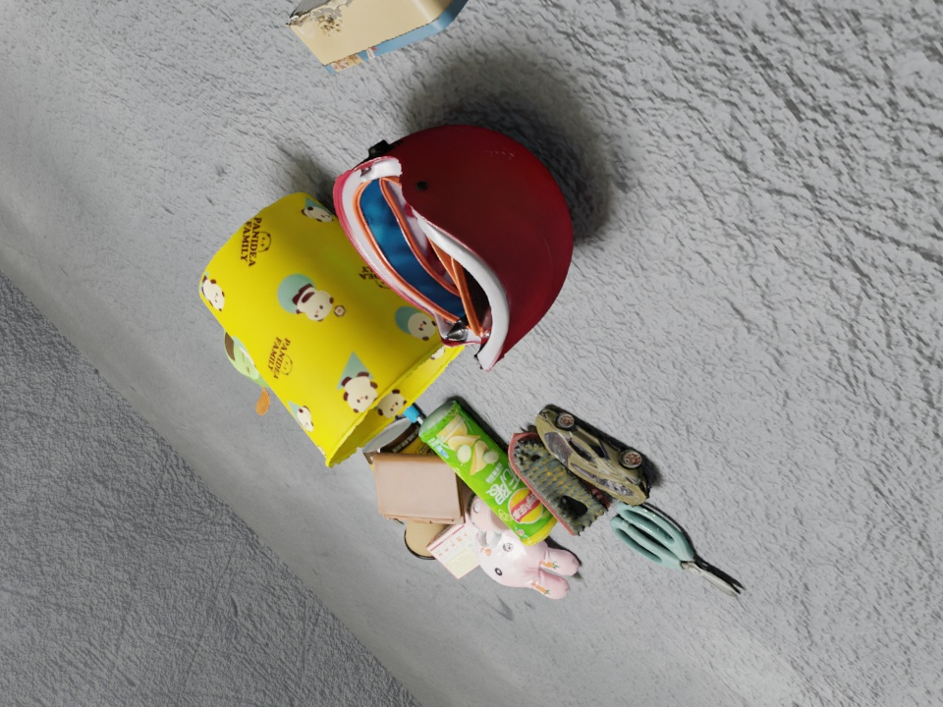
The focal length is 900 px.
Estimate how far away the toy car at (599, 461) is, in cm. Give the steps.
Edge pixels: (534, 422), (650, 489)
True size across the line of sight ≈ 15.3 cm
Size in pixels = √((650 - 534)² + (489 - 422)²) = 134 px
Depth = focal length × true size / size in pixels = 900 × 15.3 / 134 = 102.8 cm
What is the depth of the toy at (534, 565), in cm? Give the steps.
Edge pixels: (475, 542), (577, 573)
True size across the line of sight ≈ 16.1 cm
Size in pixels = √((577 - 475)² + (573 - 542)²) = 107 px
Depth = focal length × true size / size in pixels = 900 × 16.1 / 107 = 135.4 cm
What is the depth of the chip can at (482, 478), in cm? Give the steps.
Edge pixels: (432, 412), (549, 531)
True size across the line of sight ≈ 22.8 cm
Size in pixels = √((549 - 432)² + (531 - 412)²) = 167 px
Depth = focal length × true size / size in pixels = 900 × 22.8 / 167 = 122.9 cm
